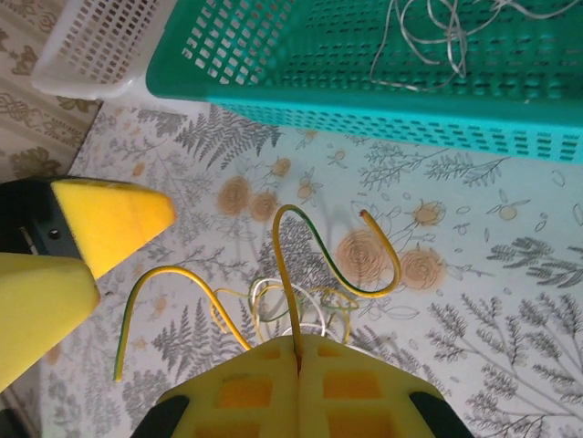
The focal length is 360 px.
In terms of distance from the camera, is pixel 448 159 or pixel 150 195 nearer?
pixel 150 195

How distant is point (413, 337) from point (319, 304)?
0.071 m

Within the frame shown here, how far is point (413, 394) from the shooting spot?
6.3 centimetres

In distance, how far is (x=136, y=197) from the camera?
7.30 inches

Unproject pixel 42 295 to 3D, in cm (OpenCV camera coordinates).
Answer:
(-6.2, 1.9, 8.8)

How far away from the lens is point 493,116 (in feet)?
0.451

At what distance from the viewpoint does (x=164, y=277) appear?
1.190 feet

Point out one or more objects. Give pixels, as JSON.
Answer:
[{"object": "yellow-green cable", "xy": [369, 295]}]

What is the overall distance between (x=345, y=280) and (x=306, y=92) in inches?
5.31

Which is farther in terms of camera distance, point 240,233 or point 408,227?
point 240,233

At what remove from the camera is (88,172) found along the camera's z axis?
1.693ft

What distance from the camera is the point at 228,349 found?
0.969 feet

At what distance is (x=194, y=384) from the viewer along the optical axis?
2.67 inches

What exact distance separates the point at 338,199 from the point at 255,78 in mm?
161

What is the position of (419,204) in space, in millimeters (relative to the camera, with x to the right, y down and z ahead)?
(90, -10, 250)

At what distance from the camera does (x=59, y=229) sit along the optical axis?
186 millimetres

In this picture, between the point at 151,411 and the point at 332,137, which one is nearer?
the point at 151,411

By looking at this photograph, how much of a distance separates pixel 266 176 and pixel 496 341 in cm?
22.2
